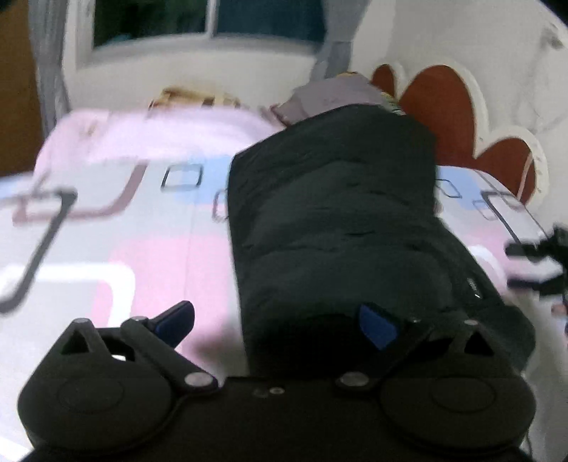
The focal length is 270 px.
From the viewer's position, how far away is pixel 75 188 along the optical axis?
355 millimetres

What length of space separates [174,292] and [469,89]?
1368mm

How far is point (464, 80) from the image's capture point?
83.0cm

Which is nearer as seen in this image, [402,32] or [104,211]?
[104,211]

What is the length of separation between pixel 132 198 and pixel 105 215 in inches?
2.02

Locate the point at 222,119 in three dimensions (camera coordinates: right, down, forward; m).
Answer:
(-0.158, -0.343, 0.666)

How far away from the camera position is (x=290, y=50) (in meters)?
1.388

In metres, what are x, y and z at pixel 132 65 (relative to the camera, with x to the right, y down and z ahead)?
(-0.909, -1.103, 1.179)

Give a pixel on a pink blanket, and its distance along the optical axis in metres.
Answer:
(149, 135), 0.564 metres

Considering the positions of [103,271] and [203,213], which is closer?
[103,271]

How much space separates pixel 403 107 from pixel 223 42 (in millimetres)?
1157

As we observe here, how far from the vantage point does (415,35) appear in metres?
1.085

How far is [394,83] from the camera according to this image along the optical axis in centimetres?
131.5

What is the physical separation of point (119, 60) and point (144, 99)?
0.343 metres

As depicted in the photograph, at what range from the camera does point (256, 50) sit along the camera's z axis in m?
1.347

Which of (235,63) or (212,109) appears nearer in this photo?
(212,109)

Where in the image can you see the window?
(199, 17)

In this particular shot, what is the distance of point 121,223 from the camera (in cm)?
32.0

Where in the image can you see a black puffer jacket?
[340, 227]

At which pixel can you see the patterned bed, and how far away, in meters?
(117,256), 0.281 meters

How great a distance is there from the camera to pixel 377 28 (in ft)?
4.207
